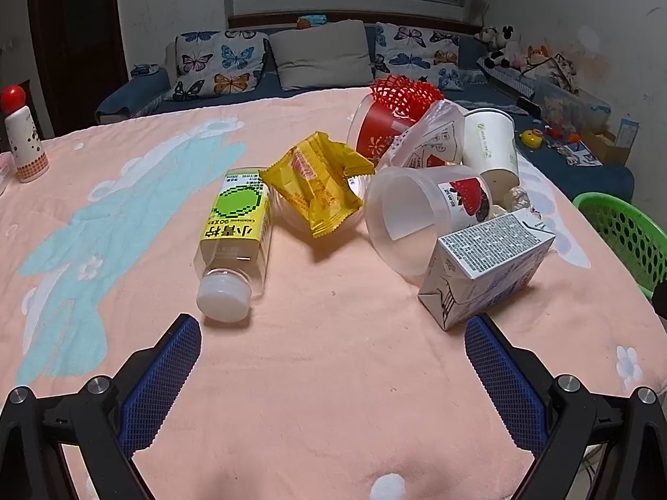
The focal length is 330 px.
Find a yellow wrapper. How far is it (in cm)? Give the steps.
Position in the image: (318, 182)
Edge pixels: (294, 145), (354, 213)
Span in the image = √((354 − 294)² + (213 − 145)²) = 91 px
True span ≈ 8.8 cm
Depth = focal length × true span / span in the image = 330 × 8.8 / 91 = 31.9 cm
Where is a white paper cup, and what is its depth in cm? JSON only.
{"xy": [491, 147], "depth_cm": 29.4}
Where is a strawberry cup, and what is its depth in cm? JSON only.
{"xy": [424, 214], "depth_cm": 25.8}
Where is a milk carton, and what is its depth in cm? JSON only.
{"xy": [486, 272], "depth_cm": 20.0}
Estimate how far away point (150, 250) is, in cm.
31.0
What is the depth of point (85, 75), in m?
1.833
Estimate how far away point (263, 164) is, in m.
0.434
